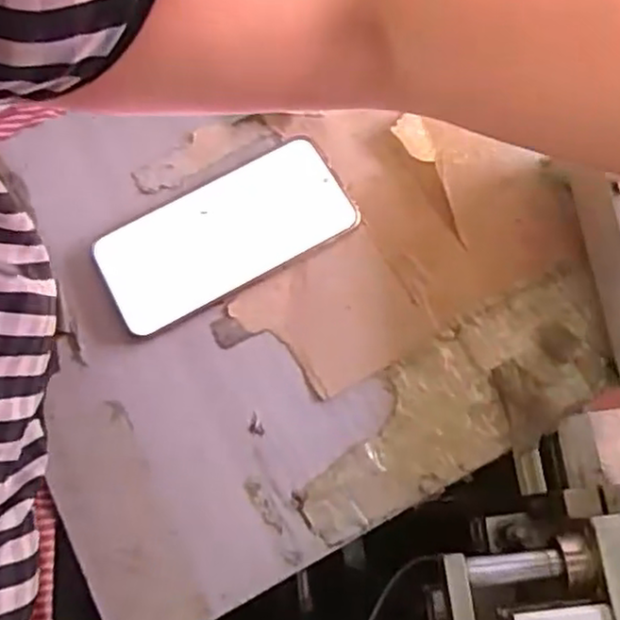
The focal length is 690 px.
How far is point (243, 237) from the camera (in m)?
0.416
